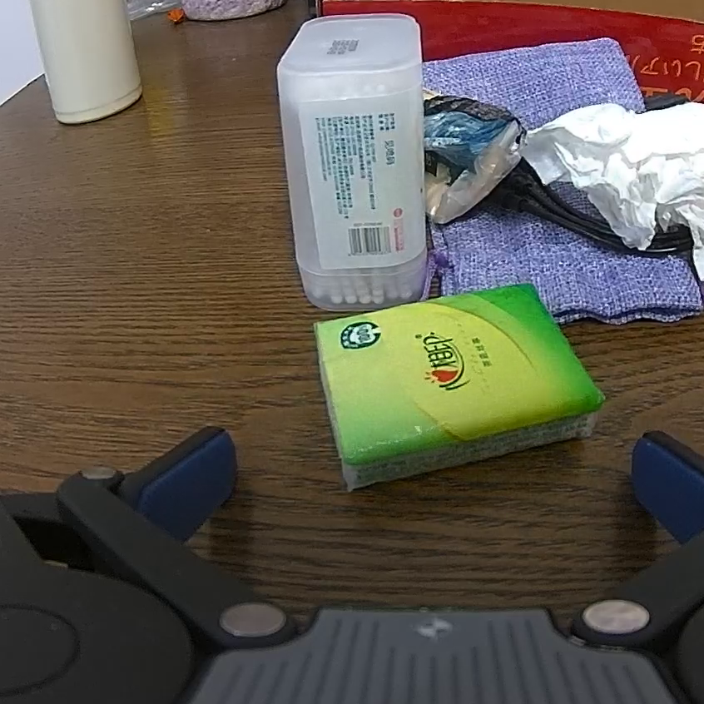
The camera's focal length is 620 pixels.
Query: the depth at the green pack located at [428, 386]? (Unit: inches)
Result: 5.8 inches
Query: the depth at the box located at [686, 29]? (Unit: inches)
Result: 10.1 inches
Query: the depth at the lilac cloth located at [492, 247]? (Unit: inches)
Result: 8.4 inches
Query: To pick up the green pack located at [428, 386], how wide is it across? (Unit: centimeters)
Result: 6.2 centimeters
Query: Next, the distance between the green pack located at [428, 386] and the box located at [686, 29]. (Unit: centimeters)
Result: 21.5 centimeters
